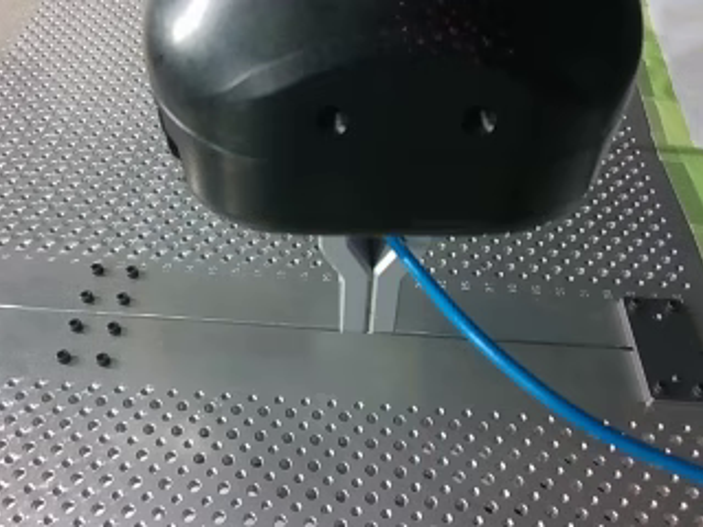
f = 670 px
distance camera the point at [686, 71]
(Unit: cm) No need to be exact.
83cm
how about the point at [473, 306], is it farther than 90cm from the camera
no
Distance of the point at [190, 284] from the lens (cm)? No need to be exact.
56cm
